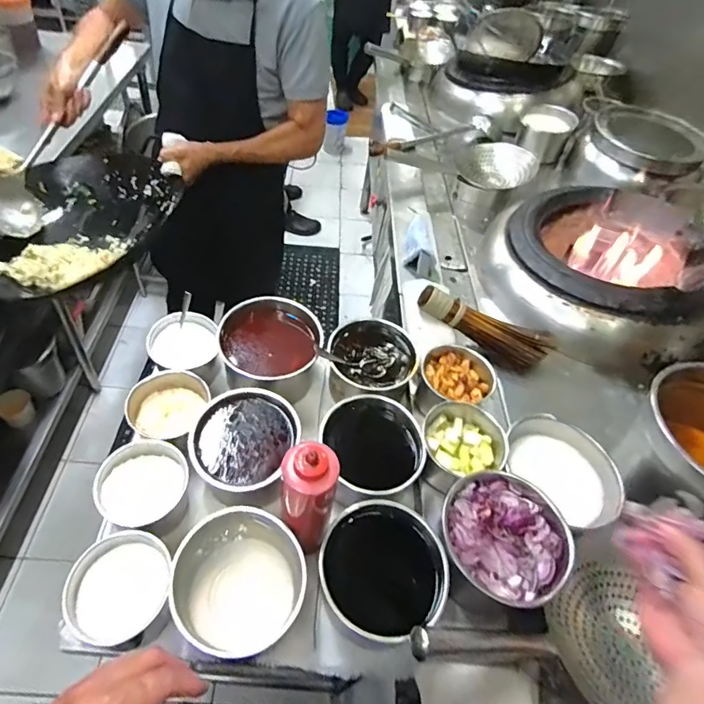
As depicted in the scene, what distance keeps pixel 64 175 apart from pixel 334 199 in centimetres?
190.4

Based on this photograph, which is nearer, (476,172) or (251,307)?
(251,307)

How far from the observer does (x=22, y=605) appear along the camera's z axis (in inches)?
51.75

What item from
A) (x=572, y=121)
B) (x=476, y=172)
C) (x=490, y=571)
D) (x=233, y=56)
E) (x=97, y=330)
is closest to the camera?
(x=490, y=571)

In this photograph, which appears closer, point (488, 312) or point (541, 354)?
point (541, 354)

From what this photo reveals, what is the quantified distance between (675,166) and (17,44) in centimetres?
214.5

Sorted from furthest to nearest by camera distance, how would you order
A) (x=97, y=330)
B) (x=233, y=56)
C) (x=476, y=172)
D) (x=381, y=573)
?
(x=97, y=330) → (x=476, y=172) → (x=233, y=56) → (x=381, y=573)

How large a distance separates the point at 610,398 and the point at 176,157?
99.8 cm

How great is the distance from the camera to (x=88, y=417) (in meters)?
1.705

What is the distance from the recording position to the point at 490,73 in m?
1.632

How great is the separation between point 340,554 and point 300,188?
7.619 feet

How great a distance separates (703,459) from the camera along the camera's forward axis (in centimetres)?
78.5

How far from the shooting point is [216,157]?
0.942 meters

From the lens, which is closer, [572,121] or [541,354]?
[541,354]

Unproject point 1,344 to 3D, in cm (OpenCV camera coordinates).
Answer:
(-90.7, -2.1, 114.1)

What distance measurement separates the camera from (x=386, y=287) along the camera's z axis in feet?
3.906

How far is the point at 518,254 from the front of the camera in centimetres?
108.8

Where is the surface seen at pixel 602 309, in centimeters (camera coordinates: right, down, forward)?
(51.1, -9.1, 98.0)

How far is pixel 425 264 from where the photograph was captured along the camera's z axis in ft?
3.365

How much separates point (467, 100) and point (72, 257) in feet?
5.207

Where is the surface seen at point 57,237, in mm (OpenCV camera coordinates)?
(-633, -247, 937)

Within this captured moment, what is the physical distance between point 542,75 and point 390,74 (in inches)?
25.51

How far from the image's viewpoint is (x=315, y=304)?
2.178 m
